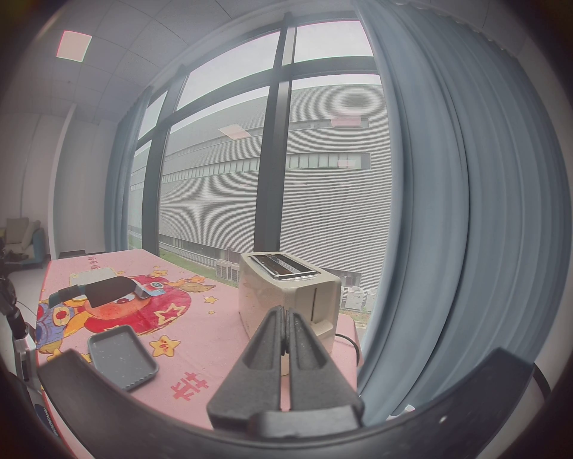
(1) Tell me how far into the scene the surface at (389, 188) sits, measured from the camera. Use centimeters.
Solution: 62.2
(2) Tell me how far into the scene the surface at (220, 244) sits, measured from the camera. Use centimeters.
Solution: 102.7
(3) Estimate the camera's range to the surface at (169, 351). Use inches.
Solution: 7.8
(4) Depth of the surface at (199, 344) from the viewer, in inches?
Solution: 9.4
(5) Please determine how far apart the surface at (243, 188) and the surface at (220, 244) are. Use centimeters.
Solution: 41.8
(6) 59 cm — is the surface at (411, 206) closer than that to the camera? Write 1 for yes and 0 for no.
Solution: 1
